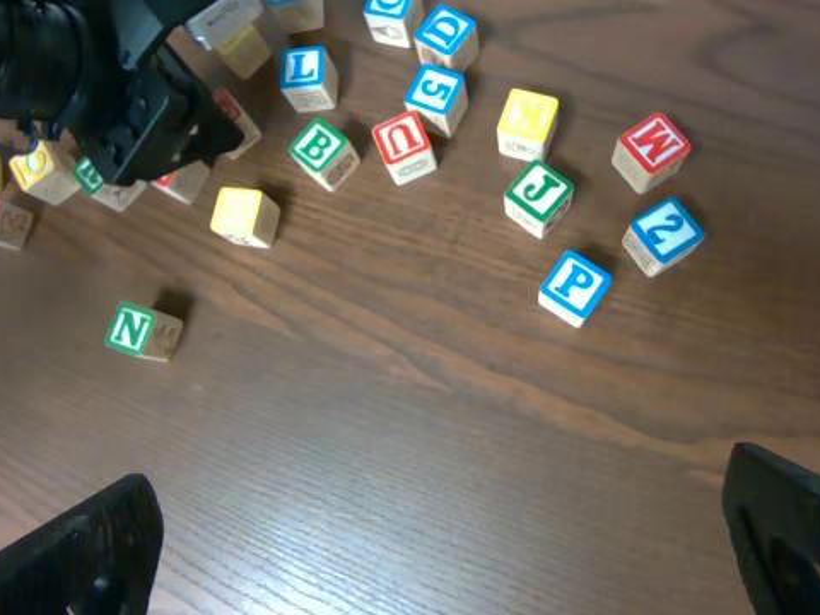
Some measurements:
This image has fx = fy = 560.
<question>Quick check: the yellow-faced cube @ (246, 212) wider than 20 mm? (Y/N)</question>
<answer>Y</answer>
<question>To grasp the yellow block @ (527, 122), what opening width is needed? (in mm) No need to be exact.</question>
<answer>31 mm</answer>
